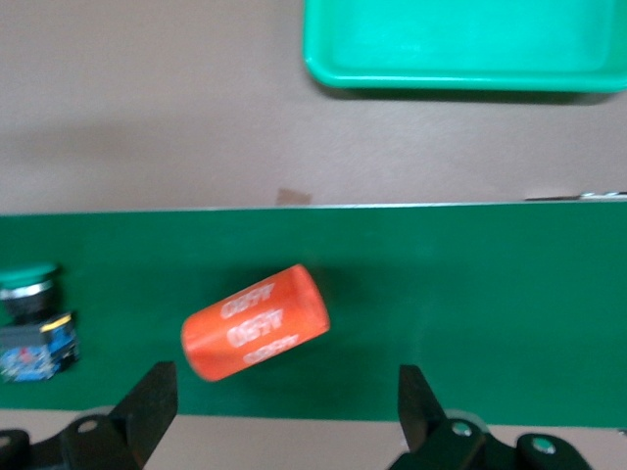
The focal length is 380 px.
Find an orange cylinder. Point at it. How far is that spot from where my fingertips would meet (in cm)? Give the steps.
Where the fingertips would meet: pixel (291, 374), depth: about 16.4 cm
Orange cylinder: pixel (256, 320), depth: about 19.5 cm
Forward = object depth - fingertip depth = 19.5 - 16.4 = 3.1 cm
Right of the fingertips: about -2.0 cm
Down from the fingertips: about -1.6 cm
Straight-line distance = sqrt(forward^2 + right^2 + down^2) = sqrt(3.1^2 + (-2.0)^2 + (-1.6)^2) = 4.0 cm
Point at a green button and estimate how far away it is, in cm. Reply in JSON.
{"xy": [30, 332], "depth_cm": 25.3}
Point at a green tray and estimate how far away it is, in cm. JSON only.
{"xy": [461, 50], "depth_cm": 29.7}
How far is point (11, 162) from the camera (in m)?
0.34
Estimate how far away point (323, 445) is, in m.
0.34
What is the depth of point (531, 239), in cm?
24.0
